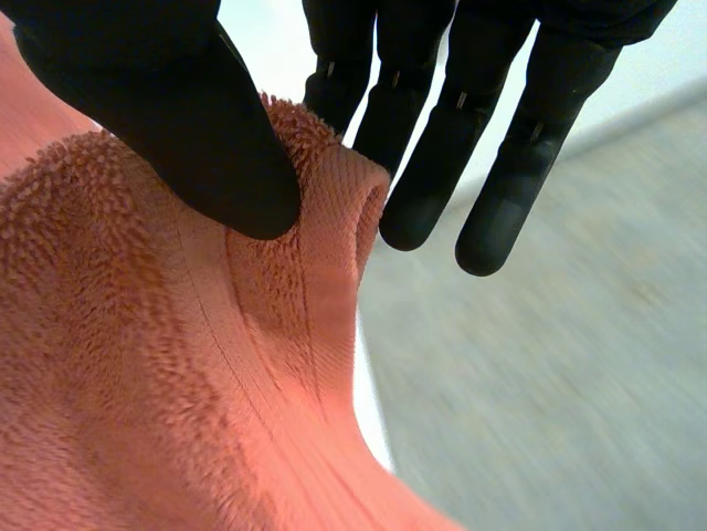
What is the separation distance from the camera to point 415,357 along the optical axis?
26.58 inches

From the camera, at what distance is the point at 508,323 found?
645mm

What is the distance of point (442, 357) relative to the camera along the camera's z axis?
2.154 ft

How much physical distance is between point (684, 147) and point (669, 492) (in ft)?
1.723

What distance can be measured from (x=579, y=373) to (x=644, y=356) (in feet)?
0.260

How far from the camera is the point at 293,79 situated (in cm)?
61.5

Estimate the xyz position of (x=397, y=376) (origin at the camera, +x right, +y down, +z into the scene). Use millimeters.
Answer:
(73, 177, 671)

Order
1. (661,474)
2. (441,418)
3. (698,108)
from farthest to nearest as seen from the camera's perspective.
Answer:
(698,108) → (441,418) → (661,474)

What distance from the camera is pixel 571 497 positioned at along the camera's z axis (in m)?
0.493

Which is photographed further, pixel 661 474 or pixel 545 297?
pixel 545 297

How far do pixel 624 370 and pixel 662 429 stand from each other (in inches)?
3.01

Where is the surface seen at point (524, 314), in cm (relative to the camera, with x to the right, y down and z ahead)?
(25.8, 7.8, 64.2)

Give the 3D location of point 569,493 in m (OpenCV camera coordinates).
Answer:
(0.253, 0.267, 0.496)

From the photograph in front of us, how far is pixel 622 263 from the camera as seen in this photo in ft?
2.048

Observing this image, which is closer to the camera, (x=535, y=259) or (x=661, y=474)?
(x=661, y=474)

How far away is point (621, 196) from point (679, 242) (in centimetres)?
11.7

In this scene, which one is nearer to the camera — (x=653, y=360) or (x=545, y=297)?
(x=653, y=360)

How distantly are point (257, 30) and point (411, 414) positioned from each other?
0.566 meters

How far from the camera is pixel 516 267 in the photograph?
693mm

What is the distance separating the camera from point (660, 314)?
56.4cm

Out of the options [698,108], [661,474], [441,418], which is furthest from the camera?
[698,108]

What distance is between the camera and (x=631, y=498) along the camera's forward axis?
47.1 centimetres

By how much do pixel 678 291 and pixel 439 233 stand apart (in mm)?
367
